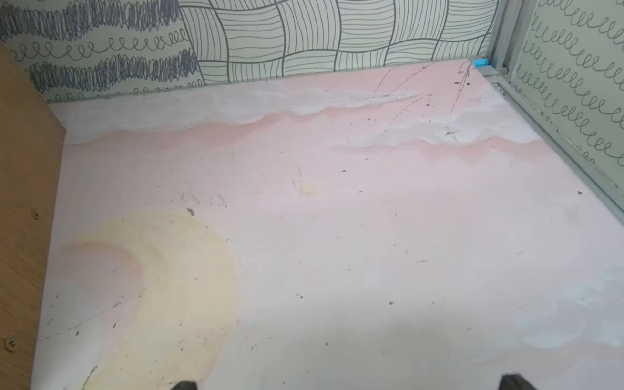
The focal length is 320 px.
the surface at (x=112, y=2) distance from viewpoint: 14.6 in
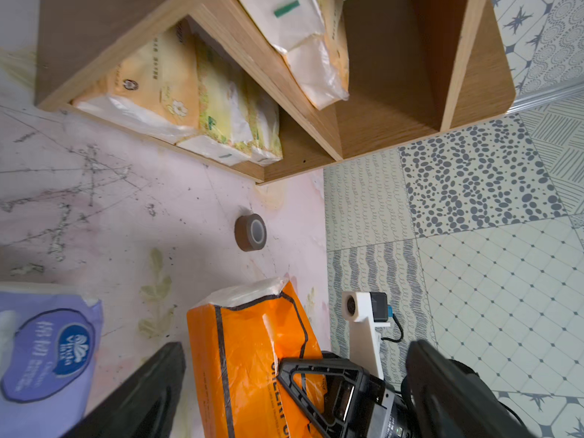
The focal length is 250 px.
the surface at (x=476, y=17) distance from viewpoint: 6.6 in
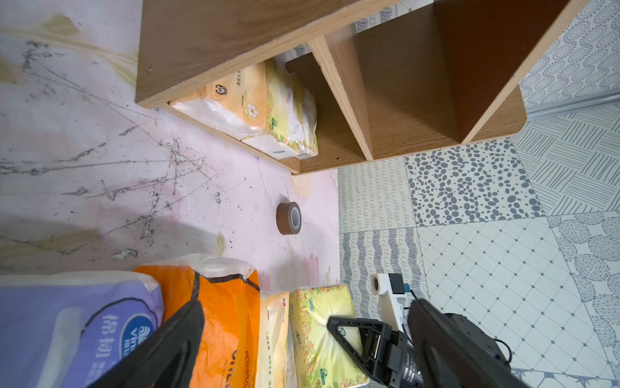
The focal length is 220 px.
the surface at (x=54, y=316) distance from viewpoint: 3.8 in
